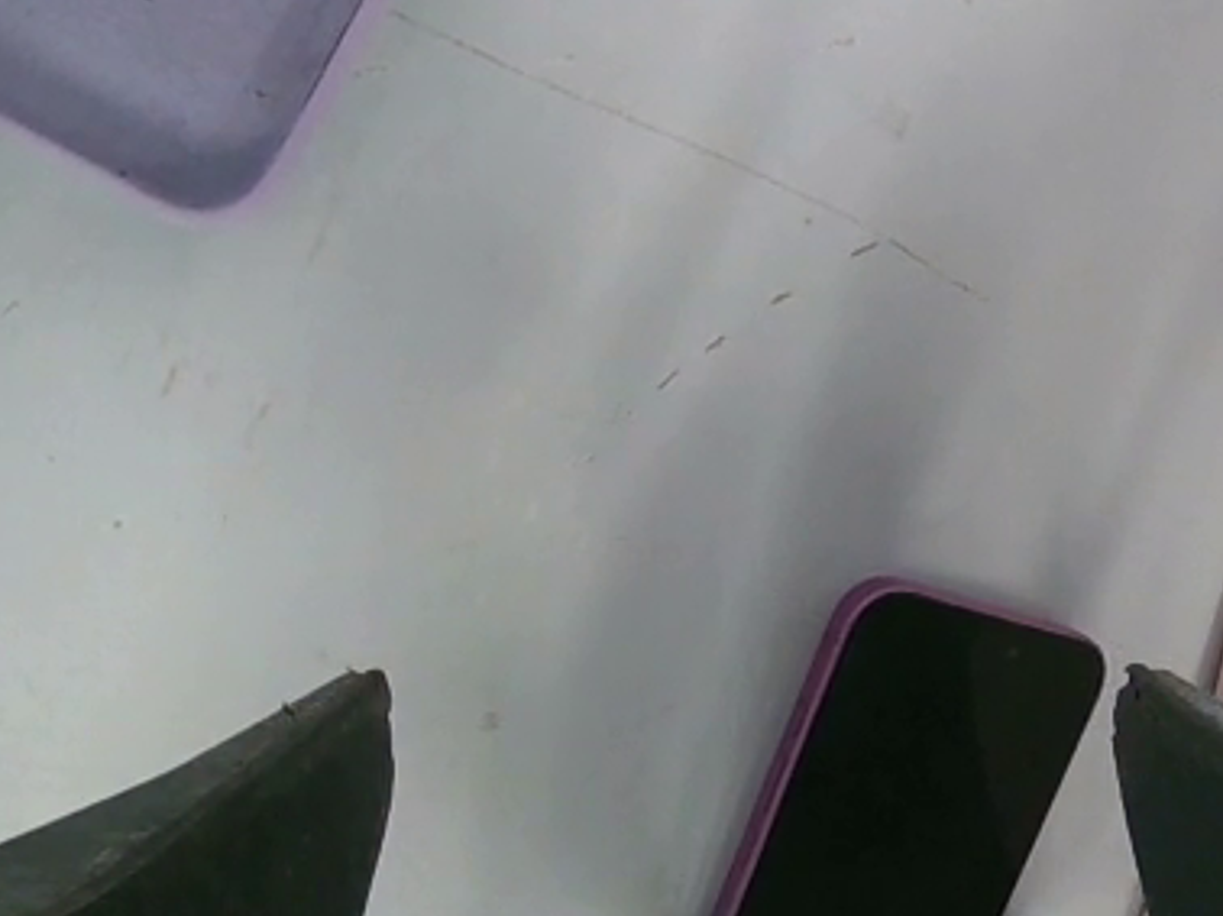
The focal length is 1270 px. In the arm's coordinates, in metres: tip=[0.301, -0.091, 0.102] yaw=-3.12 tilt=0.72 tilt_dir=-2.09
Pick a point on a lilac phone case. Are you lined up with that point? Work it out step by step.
Lilac phone case: at (868, 590)
Going straight down, the gripper lands at: (545, 514)
Offset right in the picture ≈ 0.066 m
Offset up in the picture ≈ -0.024 m
Picture right, in the arm's axes = (cos(yaw), sin(yaw)) = (cos(-3.12), sin(-3.12)) = (-1.000, -0.022)
Picture up, in the arm's axes = (-sin(yaw), cos(yaw)) = (0.022, -1.000)
Move = offset right × picture right + offset up × picture up = 0.066 × (-1.000, -0.022) + (-0.024) × (0.022, -1.000) = (-0.067, 0.023) m
New position = tip + move = (0.301, -0.091) + (-0.067, 0.023) = (0.234, -0.068) m
Length of the move = √((-0.067)² + 0.023²) = 0.071 m
Lined up (within 0.02 m)? 0.071 ≥ 0.02, so no
